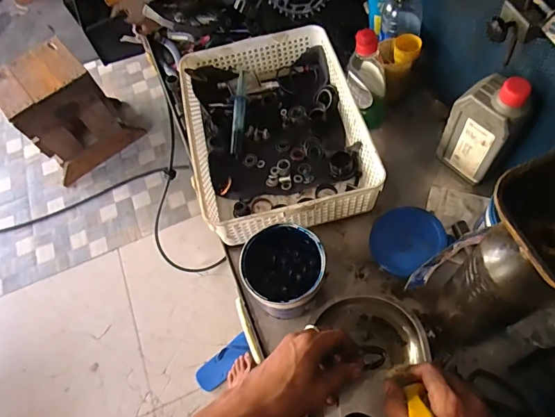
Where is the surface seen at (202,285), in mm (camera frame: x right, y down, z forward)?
(-265, 273, 1493)

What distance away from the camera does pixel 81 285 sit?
5.100ft

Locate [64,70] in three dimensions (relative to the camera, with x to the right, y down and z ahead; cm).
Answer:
(-75.9, -49.4, 153.8)

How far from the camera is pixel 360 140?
0.594 metres

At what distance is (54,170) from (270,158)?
4.809 ft

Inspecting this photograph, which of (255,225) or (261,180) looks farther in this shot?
(261,180)

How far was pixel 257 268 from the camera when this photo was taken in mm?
551

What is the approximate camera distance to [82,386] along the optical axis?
1396 millimetres

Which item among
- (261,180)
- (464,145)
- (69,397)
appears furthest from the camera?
(69,397)

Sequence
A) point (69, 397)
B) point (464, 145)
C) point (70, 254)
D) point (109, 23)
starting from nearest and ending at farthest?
1. point (464, 145)
2. point (109, 23)
3. point (69, 397)
4. point (70, 254)

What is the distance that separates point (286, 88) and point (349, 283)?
362 millimetres

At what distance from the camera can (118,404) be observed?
1.335 meters

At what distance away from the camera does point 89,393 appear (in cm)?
137.7

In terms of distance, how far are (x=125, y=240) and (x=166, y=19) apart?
1.115 meters

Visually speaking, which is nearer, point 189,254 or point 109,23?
point 109,23

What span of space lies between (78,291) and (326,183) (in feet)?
4.142

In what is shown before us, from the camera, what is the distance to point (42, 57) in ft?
5.003

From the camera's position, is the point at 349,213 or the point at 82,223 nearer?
the point at 349,213

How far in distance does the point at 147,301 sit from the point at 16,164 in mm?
910

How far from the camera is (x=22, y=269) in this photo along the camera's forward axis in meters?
1.635

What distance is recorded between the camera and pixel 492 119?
479 mm

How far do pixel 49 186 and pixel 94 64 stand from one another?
2.197 ft

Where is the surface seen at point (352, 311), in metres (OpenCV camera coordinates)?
(0.100, 0.136, 0.543)
